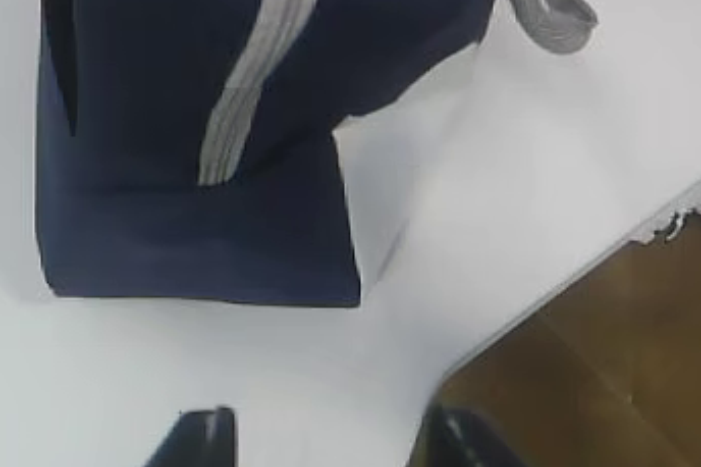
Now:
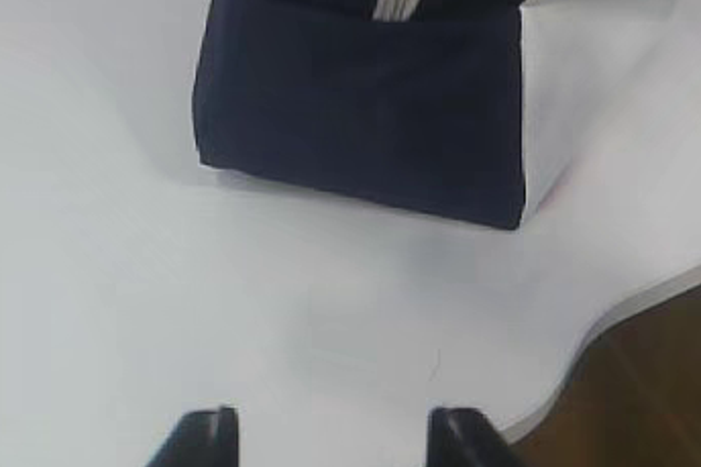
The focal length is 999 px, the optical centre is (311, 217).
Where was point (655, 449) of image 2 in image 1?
hidden
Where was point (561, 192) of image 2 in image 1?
[395, 257]
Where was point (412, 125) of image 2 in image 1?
[249, 247]
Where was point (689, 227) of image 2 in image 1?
[508, 275]
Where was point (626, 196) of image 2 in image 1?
[451, 252]
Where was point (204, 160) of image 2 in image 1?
[56, 292]
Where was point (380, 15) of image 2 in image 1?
[204, 180]
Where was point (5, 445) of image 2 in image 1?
out of view
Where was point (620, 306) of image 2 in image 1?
[456, 362]
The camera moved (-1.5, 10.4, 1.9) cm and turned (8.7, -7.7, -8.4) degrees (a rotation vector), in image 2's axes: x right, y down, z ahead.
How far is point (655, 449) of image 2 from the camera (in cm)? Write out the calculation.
Match in image 1: hidden, so can't triangulate
Estimated depth ≈ 117.1 cm
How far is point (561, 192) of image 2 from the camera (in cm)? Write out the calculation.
Match in image 1: (395, 257)
Lens distortion: small
With the camera's turn undone = (395, 257) rotated by (-8.7, 7.7, 8.4) degrees = (517, 436)
Parallax in y = 436 − 192 = 244 px
Pixels from centre = 436 − 217 = 219 px
Depth = (focal length × move down − pixels from centre × move ahead) ÷ parallax = (999 × 10.4 − 219 × 1.9) ÷ 244 = (10389.6 − 416.1) ÷ 244 = 9973.5 ÷ 244 = 40.9 cm
